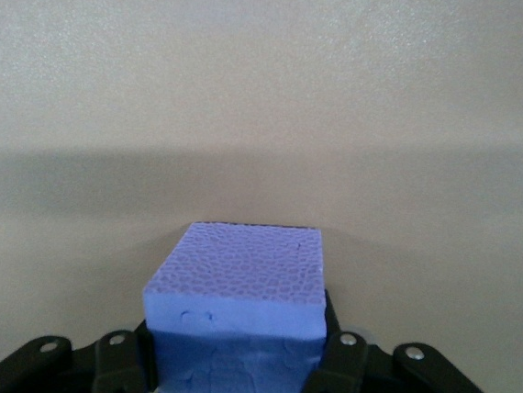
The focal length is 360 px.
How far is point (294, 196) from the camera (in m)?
0.16
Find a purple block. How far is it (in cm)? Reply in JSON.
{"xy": [234, 302], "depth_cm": 11.0}
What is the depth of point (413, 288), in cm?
17.0
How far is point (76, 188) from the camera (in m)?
0.16
